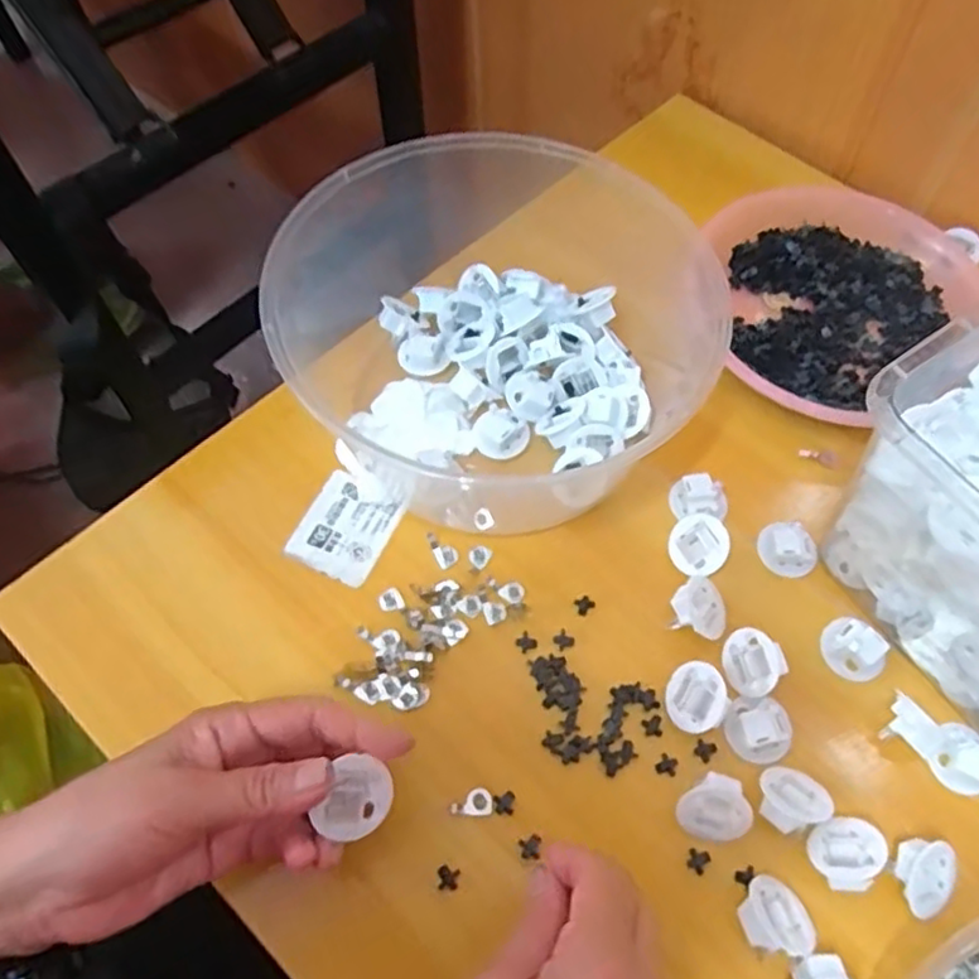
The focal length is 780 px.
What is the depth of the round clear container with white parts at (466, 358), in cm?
44.2
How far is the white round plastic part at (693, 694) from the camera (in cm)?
37.7
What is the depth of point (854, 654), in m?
0.394
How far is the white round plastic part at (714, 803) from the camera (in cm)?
35.3
